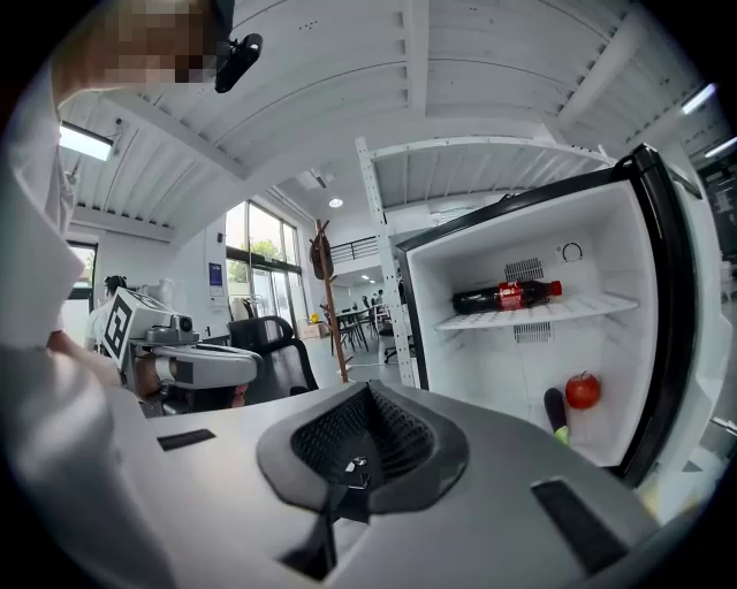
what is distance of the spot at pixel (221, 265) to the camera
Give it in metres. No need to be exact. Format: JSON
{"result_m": 2.8}
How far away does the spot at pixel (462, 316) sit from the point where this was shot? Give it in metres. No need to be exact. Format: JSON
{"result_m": 0.4}
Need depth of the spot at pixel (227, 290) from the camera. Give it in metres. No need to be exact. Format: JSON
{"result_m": 2.9}
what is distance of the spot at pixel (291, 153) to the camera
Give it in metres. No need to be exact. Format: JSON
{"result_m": 1.4}
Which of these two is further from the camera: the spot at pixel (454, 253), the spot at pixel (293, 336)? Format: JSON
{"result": "spot at pixel (293, 336)"}
